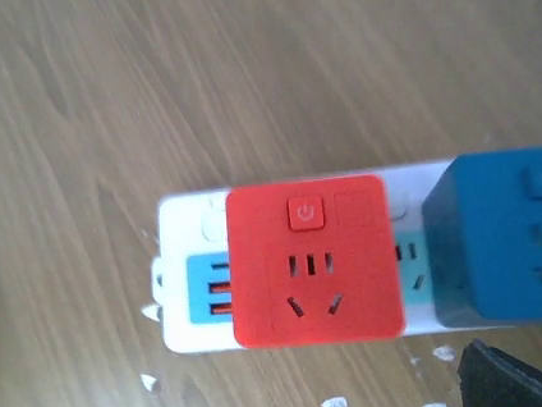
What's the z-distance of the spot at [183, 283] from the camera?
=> 241 mm, roughly.
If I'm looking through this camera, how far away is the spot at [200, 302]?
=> It's roughly 238 mm from the lens.
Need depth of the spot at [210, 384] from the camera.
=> About 256 mm.
